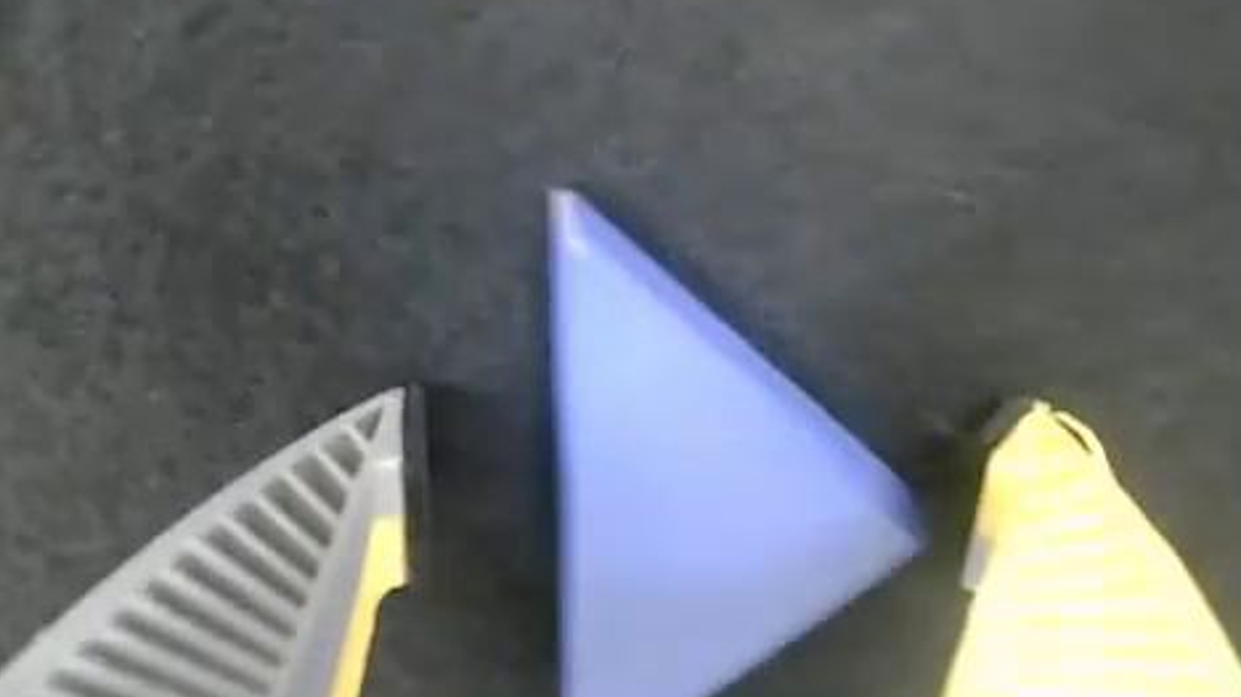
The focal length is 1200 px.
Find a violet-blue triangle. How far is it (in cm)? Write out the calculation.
Pixel: (696, 496)
Endpoints: (556, 489), (900, 480)
Apparent size = sqrt((900 - 556)^2 + (489 - 480)^2) = 344 px
Physical size ≈ 3.3 cm
Depth = focal length * physical size / apparent size = 1200 * 3.3 / 344 = 11.5 cm
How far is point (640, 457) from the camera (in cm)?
11.4
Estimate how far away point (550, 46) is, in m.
0.098
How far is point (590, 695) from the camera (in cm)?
12.6
